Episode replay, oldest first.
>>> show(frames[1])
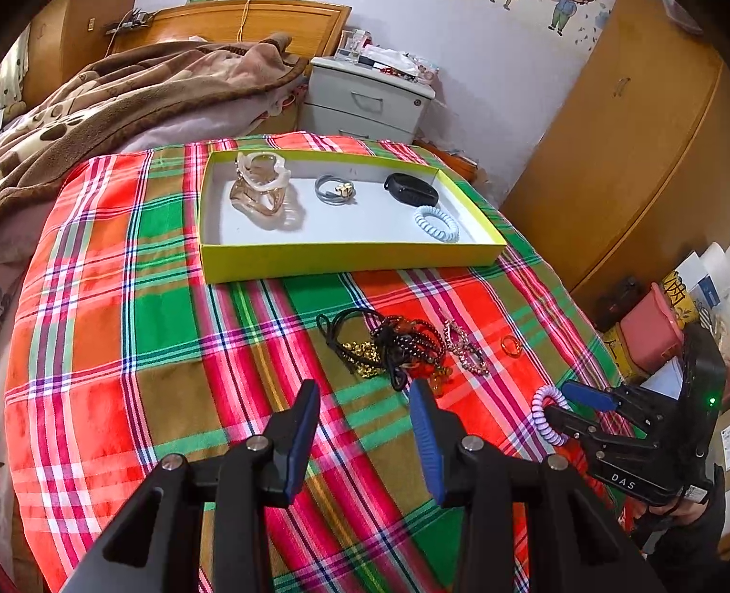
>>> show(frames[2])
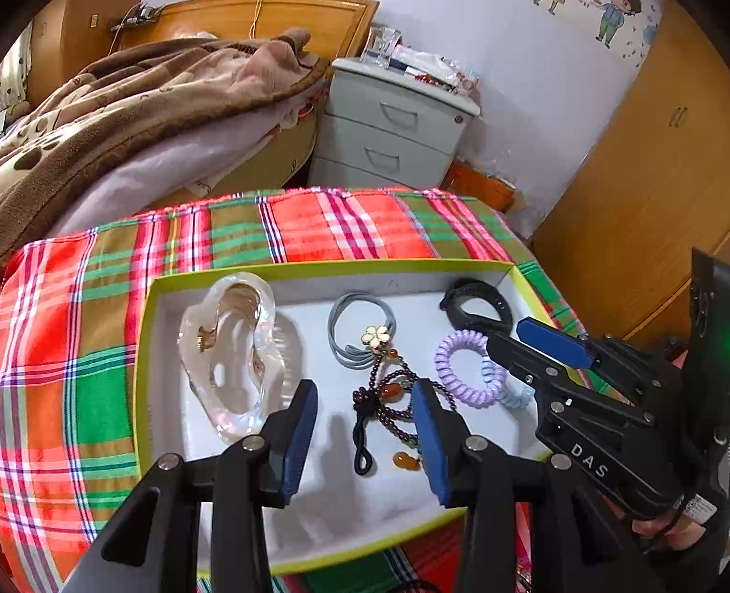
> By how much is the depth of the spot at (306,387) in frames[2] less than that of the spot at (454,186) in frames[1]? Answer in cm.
22.5 cm
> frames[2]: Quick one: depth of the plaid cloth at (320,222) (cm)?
23.2 cm
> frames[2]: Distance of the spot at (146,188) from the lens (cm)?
30.9 cm
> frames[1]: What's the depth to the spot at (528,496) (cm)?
6.0 cm
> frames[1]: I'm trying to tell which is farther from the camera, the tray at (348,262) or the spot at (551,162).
the spot at (551,162)
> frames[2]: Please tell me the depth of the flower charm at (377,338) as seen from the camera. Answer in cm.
17.3 cm
